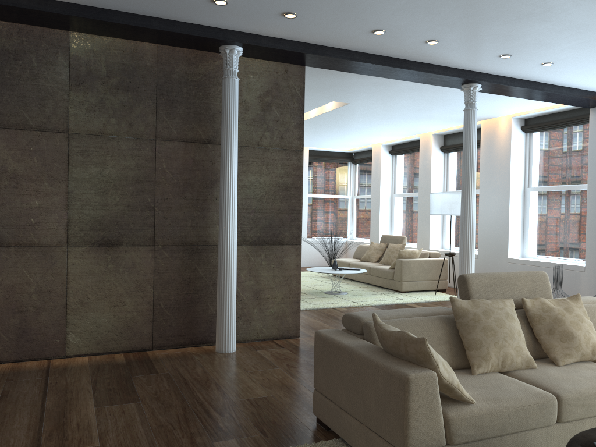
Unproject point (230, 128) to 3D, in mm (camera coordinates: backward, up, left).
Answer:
(-4862, 891, 639)

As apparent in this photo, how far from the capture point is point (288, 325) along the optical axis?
5.49 m

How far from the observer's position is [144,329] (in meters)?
4.88

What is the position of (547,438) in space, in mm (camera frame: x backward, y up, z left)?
(-2775, -1156, -1344)

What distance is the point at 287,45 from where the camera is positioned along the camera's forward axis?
4.94 metres

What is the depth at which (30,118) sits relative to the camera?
445 cm

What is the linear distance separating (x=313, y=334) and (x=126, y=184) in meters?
2.55

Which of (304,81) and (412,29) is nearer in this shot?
(412,29)

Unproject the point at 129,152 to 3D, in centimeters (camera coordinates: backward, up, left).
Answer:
(-479, 66, 156)

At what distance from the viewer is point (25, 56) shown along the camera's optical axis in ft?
14.5

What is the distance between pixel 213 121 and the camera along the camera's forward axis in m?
5.10

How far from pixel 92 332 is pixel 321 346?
8.28 feet

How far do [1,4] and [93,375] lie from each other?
9.78ft

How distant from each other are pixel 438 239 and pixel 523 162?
97.4 inches

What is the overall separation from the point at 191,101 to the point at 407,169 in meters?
7.61

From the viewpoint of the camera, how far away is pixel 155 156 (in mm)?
4887

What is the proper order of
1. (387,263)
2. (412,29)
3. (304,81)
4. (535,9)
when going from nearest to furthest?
(535,9)
(412,29)
(304,81)
(387,263)

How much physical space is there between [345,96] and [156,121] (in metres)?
3.23

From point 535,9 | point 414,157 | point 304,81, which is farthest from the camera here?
point 414,157

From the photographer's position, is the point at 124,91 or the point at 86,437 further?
the point at 124,91

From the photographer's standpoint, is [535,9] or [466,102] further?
[466,102]

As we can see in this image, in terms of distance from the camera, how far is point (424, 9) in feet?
13.6

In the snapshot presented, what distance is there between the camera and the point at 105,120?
15.4 ft
